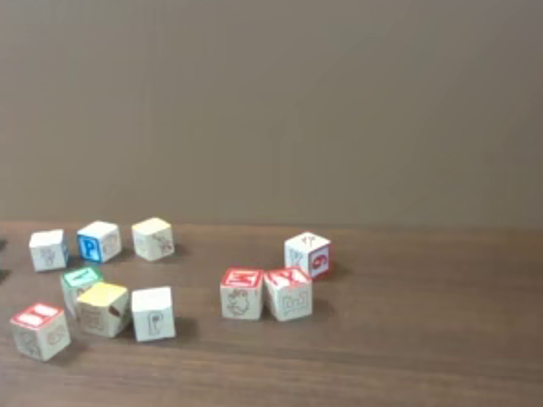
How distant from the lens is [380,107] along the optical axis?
1.925 feet

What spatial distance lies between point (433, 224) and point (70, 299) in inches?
14.44

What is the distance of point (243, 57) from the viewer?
0.586 metres

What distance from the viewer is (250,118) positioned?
2.000 ft

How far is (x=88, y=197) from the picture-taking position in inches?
26.47

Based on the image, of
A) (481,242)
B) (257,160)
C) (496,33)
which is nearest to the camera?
(496,33)

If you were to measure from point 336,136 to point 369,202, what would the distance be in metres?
0.079

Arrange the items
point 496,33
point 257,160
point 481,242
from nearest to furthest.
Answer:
point 496,33, point 481,242, point 257,160

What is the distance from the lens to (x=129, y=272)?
1.820ft

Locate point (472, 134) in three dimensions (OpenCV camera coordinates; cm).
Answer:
(19.1, -6.5, 58.5)

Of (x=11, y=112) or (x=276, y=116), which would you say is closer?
(x=276, y=116)

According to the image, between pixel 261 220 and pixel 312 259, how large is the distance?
0.465ft

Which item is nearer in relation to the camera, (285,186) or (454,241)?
(454,241)

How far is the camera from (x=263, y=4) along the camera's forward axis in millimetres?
565

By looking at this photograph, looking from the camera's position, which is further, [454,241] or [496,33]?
[454,241]

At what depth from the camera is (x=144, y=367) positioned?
0.416 meters

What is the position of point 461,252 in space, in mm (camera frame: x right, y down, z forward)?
(177, 46, 568)

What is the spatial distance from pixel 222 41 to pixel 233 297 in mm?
259

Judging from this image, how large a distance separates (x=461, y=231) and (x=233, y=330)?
274mm

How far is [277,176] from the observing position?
62.9 cm

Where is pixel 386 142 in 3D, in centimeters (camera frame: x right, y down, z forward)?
(11.2, -6.0, 59.9)

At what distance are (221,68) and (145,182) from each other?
154 millimetres

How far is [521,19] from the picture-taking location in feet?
1.773
